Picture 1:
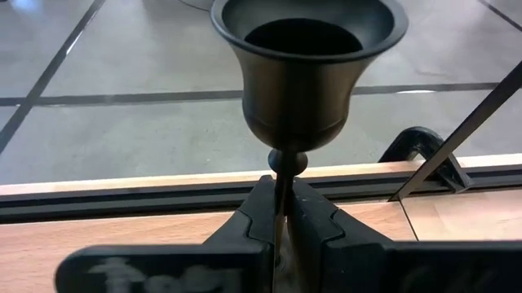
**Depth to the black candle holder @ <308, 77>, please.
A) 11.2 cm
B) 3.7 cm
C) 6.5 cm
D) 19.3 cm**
C) 6.5 cm

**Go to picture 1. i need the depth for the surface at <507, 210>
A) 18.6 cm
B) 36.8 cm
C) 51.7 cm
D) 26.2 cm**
D) 26.2 cm

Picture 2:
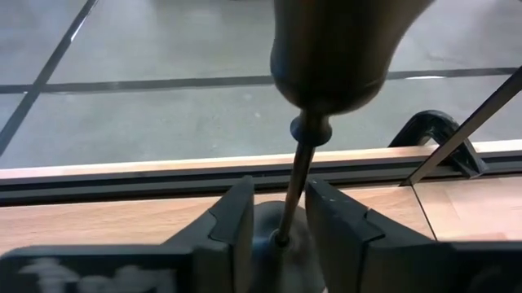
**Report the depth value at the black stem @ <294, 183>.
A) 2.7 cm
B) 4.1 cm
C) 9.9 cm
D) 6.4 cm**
C) 9.9 cm

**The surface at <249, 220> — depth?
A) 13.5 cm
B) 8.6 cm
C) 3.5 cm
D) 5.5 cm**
B) 8.6 cm

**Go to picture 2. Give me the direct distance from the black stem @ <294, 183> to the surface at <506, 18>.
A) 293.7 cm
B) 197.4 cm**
A) 293.7 cm

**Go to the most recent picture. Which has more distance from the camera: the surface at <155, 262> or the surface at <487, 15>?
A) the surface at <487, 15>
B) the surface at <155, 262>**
A) the surface at <487, 15>

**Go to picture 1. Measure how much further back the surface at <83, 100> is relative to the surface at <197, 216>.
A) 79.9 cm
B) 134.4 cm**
B) 134.4 cm

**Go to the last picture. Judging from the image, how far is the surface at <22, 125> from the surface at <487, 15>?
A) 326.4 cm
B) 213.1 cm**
A) 326.4 cm

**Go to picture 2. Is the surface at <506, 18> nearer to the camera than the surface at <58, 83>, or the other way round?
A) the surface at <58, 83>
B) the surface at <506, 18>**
A) the surface at <58, 83>

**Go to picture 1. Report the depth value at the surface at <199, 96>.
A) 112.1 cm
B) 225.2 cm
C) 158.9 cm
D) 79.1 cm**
C) 158.9 cm

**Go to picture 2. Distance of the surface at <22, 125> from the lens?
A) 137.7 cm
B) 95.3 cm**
A) 137.7 cm

